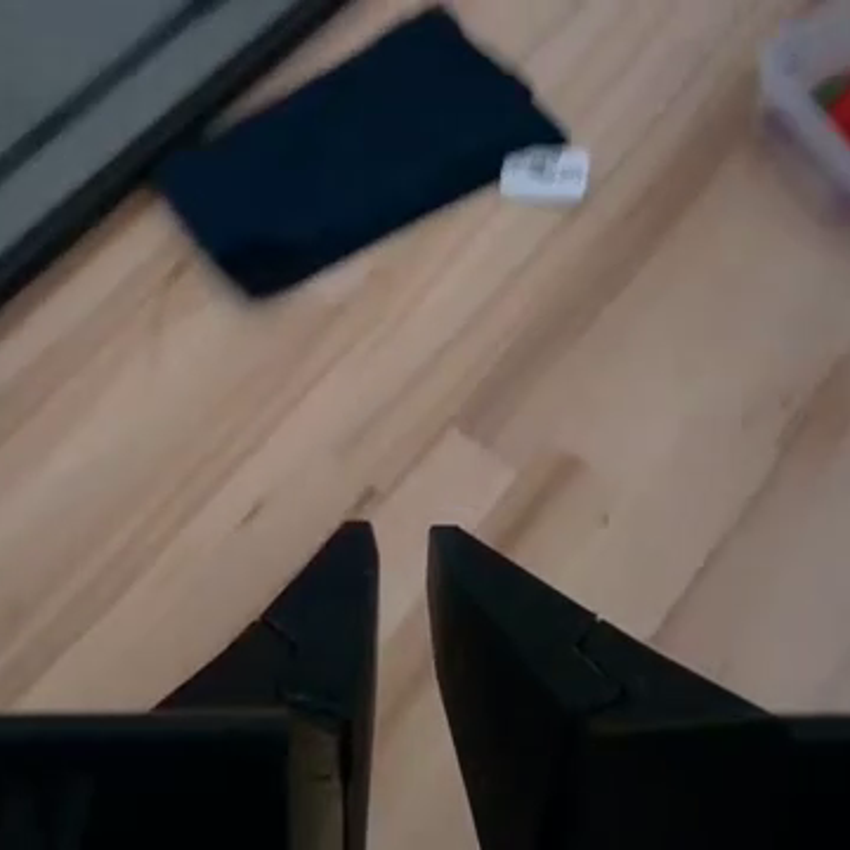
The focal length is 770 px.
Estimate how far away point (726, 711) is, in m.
0.058
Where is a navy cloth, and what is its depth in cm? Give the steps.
Location: (397, 133)
Opposite edges: (201, 244), (502, 71)
Apparent span = sqrt((502 - 201)**2 + (244 - 71)**2) = 347 px
Actual span ~ 22.2 cm
Depth = focal length * actual span / apparent span = 770 * 22.2 / 347 = 49.3 cm
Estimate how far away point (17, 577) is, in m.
0.388
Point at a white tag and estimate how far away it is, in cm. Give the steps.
Location: (544, 178)
Opposite edges: (501, 171), (586, 177)
Apparent span = sqrt((586 - 501)**2 + (177 - 171)**2) = 85 px
Actual span ~ 5.0 cm
Depth = focal length * actual span / apparent span = 770 * 5.0 / 85 = 45.3 cm
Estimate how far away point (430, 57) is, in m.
0.490
